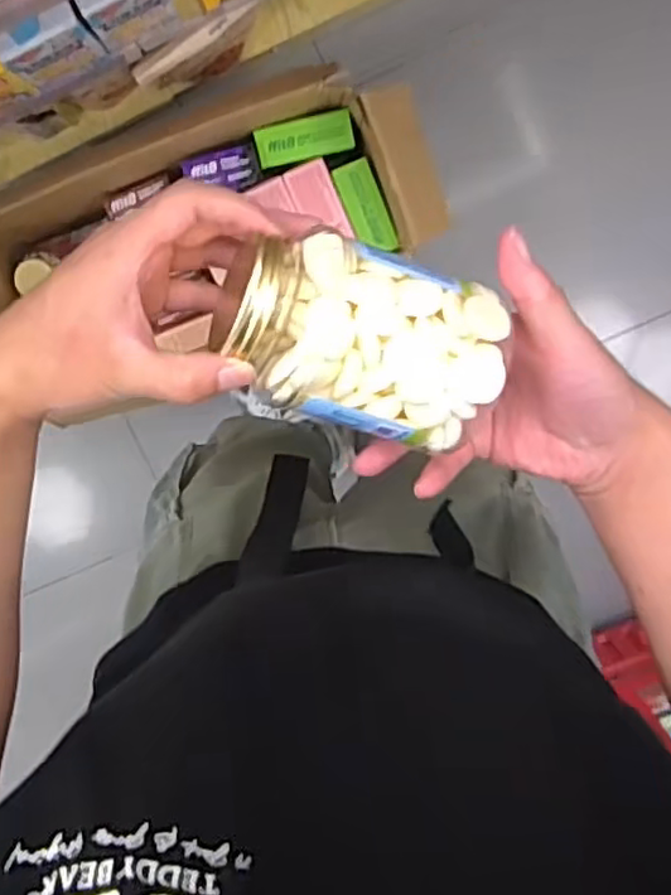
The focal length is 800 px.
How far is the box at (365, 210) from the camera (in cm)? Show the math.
Endpoints: (352, 159), (386, 251)
Actual size ≈ 14.0 cm
Size in pixels = √((386 - 352)² + (251 - 159)²) = 98 px
Depth = focal length · actual size / size in pixels = 800 · 14.0 / 98 = 114.3 cm
